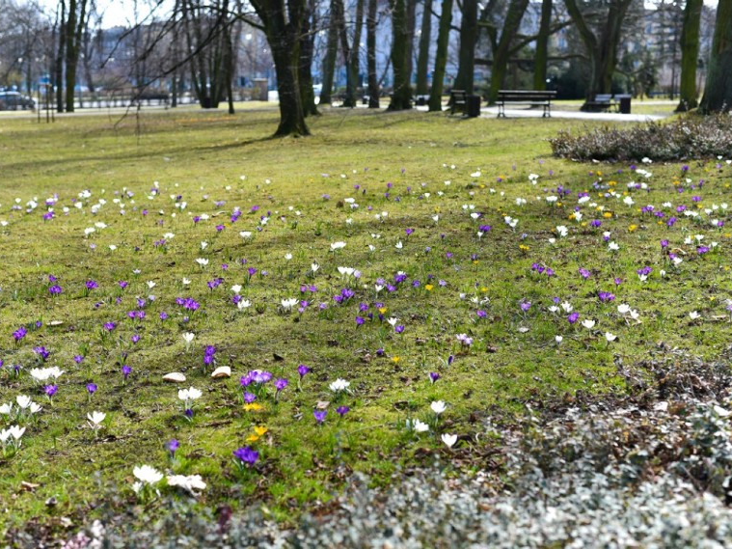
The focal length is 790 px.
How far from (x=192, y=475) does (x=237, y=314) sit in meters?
2.29

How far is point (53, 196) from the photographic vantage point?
449 inches

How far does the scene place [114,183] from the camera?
12.8 metres

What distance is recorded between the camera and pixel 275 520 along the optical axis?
286 cm

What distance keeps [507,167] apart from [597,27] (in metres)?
43.4

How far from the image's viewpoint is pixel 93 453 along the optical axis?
11.7 ft

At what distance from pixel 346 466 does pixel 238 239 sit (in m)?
4.93

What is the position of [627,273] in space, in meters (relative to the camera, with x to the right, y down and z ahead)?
(2.02, -0.01, 6.08)

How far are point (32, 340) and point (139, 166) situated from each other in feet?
36.0

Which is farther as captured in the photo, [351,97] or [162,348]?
[351,97]

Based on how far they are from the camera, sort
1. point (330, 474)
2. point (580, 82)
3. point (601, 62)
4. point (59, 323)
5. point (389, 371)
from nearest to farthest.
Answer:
1. point (330, 474)
2. point (389, 371)
3. point (59, 323)
4. point (601, 62)
5. point (580, 82)

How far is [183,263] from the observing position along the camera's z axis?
7001mm

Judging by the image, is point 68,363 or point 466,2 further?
point 466,2

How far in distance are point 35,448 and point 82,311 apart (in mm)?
2230

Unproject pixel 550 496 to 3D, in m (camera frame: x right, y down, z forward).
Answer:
(0.63, 0.76, 2.69)

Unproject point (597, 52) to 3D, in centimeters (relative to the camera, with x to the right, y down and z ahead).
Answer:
(1061, -1017, 3615)

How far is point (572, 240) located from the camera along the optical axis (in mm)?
7246

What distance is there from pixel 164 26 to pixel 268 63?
66924 millimetres

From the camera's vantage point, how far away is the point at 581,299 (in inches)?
217

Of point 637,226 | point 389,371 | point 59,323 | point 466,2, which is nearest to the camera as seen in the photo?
point 389,371

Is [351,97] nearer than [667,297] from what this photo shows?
No

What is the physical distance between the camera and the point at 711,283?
5.69 m

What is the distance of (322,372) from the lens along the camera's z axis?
4.41 meters
